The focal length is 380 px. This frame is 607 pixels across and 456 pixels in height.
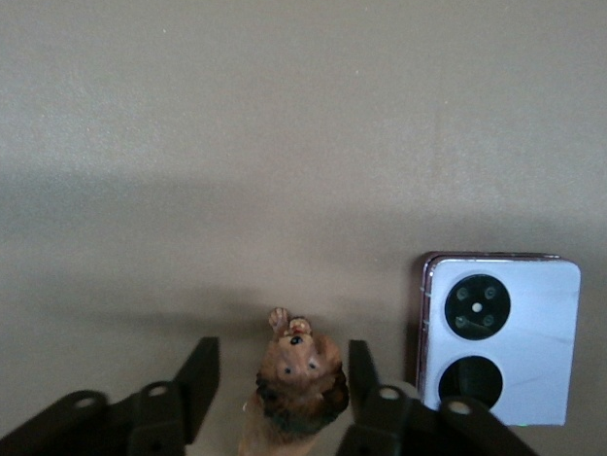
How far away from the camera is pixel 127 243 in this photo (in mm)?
180

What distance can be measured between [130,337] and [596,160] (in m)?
0.244

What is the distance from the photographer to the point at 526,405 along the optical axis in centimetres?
17.1

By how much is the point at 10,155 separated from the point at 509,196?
23.7 cm

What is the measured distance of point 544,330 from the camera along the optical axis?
0.549 ft

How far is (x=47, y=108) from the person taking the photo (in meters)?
0.173

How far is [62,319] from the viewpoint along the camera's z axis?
0.184 m

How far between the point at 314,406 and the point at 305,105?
0.418 ft

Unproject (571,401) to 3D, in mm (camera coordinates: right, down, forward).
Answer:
(140, 90, 193)

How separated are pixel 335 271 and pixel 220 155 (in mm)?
78

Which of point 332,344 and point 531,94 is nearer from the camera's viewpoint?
point 332,344

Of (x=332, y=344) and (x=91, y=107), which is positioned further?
(x=91, y=107)

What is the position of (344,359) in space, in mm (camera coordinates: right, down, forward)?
(20, 66, 187)

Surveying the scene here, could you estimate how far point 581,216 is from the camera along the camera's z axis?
7.22 inches

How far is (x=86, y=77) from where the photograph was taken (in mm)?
172

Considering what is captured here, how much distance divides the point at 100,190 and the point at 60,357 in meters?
0.086

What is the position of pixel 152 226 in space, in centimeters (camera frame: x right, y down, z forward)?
(-7.2, -0.1, 18.0)

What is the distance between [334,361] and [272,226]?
0.231ft

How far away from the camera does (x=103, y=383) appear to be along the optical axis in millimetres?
188

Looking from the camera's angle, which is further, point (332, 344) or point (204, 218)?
point (204, 218)

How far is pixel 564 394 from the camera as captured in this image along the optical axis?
0.171m
